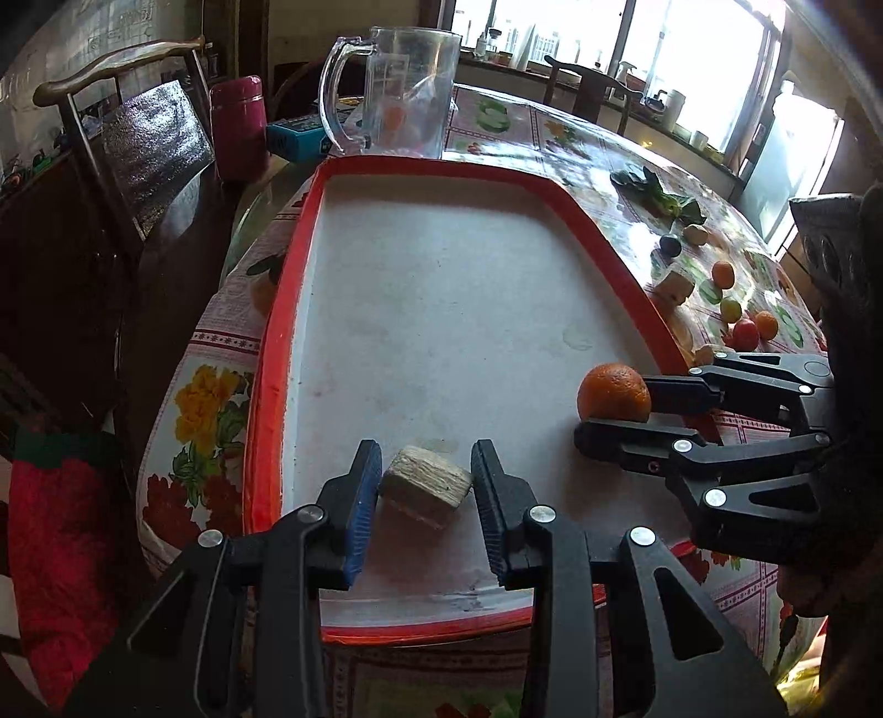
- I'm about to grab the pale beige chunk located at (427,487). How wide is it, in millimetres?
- 26 millimetres
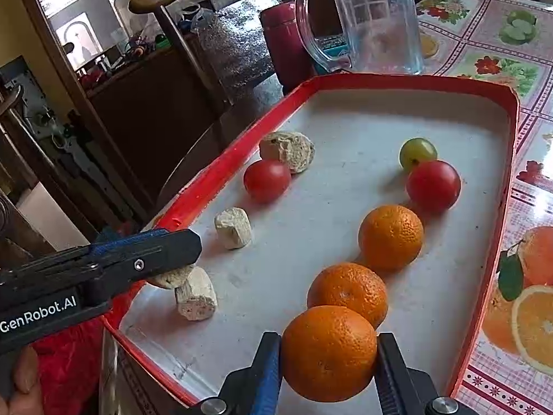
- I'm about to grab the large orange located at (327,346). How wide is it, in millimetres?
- 32 millimetres
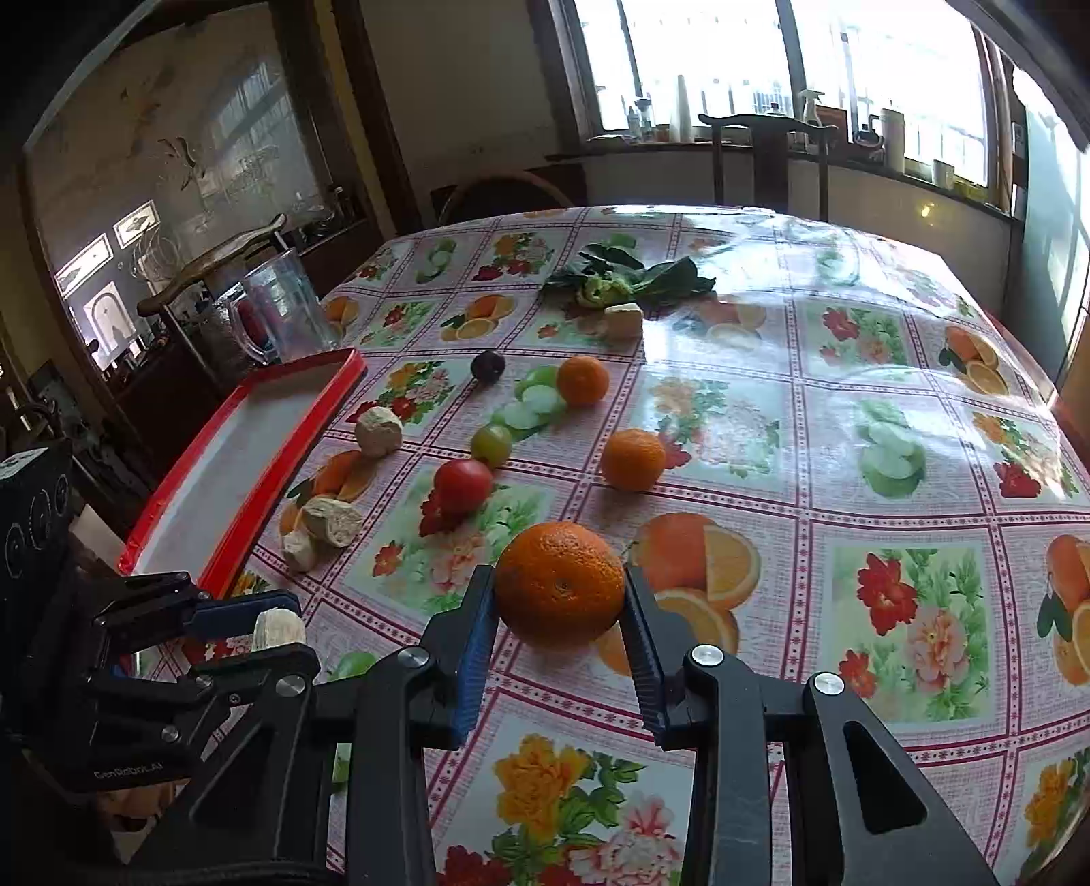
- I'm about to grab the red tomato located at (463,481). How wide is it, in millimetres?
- 33 millimetres
